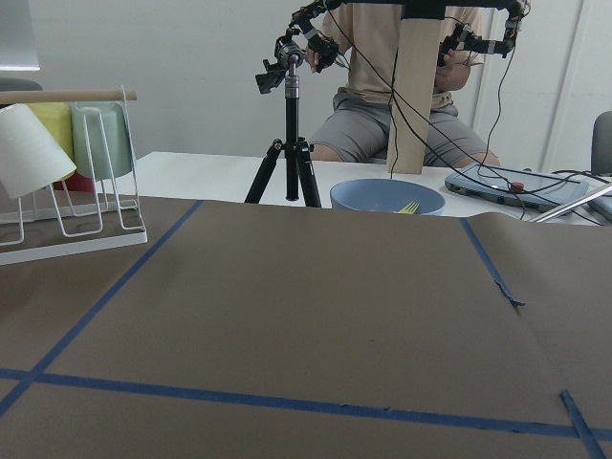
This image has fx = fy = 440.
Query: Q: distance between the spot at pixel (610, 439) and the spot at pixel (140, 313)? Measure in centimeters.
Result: approx 38.5 centimeters
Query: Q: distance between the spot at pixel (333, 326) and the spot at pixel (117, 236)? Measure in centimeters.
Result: approx 29.5 centimeters
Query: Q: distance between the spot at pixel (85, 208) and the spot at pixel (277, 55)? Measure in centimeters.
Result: approx 36.2 centimeters
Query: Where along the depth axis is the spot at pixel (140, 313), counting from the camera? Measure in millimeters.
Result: Close to 416 millimeters.
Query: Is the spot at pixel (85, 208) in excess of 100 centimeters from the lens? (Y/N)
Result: N.
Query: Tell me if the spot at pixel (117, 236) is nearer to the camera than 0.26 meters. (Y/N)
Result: N.
